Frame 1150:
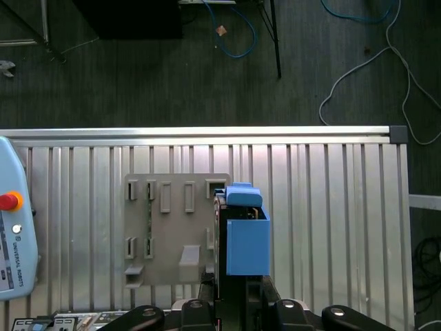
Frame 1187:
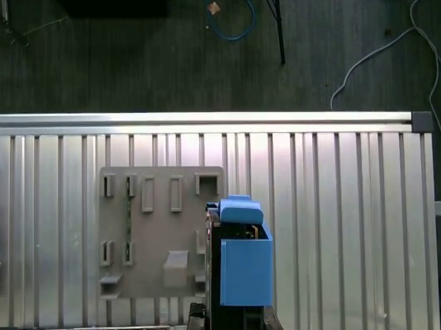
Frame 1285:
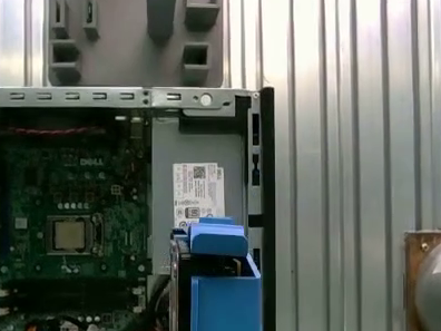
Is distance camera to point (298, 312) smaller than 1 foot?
nope
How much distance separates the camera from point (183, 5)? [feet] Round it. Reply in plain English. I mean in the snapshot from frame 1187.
Estimated at 5 feet.
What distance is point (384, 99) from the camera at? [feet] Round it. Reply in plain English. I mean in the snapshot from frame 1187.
Estimated at 5 feet.
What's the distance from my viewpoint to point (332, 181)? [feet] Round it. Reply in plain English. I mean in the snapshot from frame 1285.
Its depth is about 2 feet.
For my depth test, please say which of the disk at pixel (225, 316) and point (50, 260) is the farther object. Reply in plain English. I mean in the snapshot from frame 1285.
Point (50, 260) is more distant.
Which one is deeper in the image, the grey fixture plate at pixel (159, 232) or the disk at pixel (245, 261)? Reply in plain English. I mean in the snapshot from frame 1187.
The grey fixture plate is deeper.
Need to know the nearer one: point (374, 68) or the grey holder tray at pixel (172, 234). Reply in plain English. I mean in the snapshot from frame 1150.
The grey holder tray at pixel (172, 234) is closest.
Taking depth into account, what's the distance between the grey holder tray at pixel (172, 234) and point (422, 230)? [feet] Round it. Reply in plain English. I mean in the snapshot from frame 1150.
Best guess: 5 feet.
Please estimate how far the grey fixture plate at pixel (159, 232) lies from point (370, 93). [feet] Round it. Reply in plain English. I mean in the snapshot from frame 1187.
That's roughly 4 feet.
